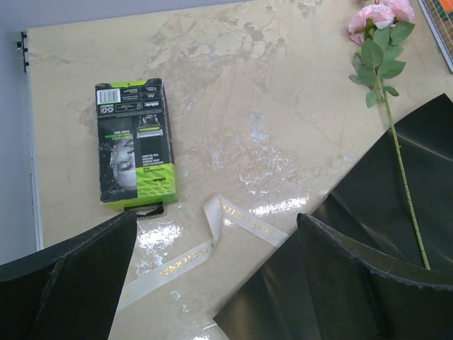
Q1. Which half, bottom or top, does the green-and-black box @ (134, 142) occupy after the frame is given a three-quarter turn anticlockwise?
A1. Top

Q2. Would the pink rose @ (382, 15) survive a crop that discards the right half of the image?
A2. No

